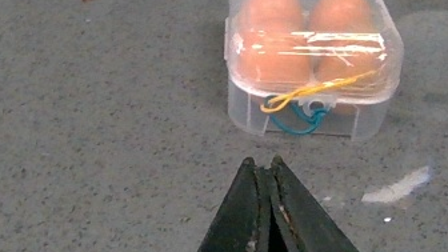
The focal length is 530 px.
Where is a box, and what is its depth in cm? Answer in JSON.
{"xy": [312, 38], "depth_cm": 29.3}
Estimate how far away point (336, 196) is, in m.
0.28
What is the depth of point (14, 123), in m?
0.31
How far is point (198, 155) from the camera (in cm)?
29.7
